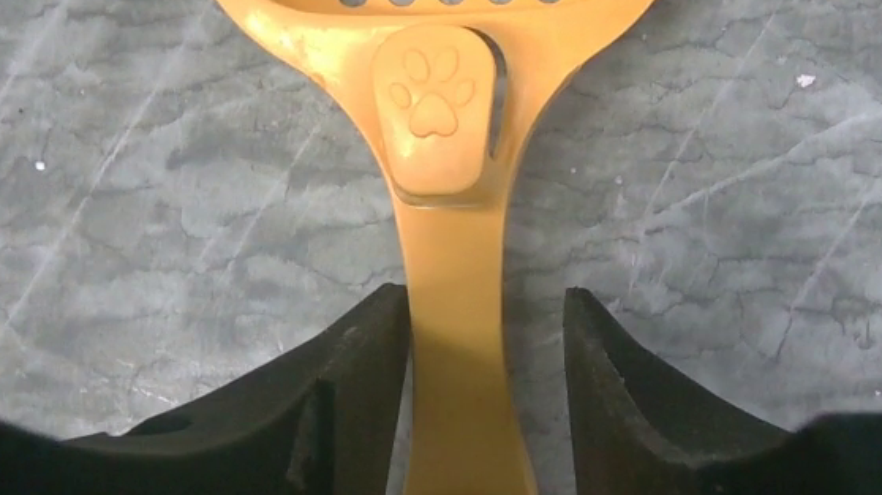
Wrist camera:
1. Current distance from fingertips to the orange slotted scoop? Use centimeters.
6.0
